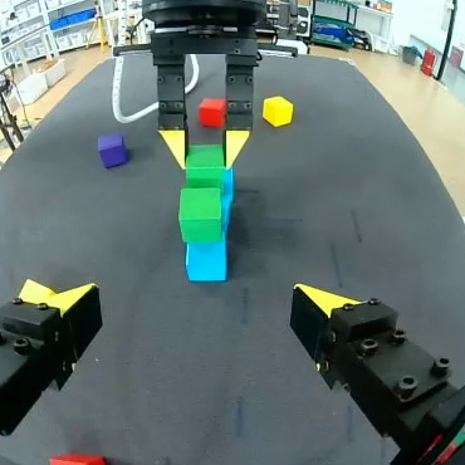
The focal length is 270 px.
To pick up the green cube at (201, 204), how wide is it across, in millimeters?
30

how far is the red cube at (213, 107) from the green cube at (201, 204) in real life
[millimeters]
198

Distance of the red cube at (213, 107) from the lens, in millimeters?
344

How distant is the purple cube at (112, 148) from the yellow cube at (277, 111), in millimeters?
221

